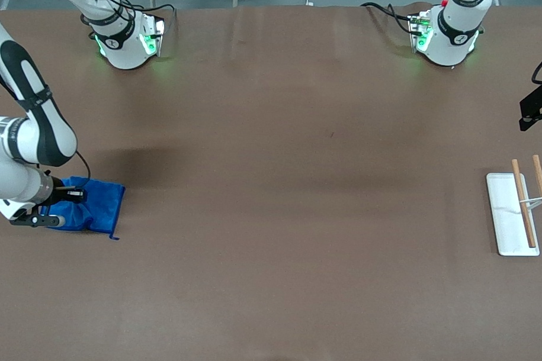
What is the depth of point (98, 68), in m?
1.308
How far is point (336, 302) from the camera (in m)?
1.026
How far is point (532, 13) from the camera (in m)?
1.362
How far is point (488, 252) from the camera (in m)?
1.066
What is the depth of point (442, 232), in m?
1.084
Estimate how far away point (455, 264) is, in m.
1.054
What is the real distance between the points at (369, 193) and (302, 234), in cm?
23.0
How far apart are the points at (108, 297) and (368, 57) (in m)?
1.092
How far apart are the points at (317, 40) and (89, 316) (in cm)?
109.4
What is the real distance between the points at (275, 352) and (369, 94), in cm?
82.4
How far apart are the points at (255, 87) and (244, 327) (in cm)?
73.8
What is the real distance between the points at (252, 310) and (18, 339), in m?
0.613
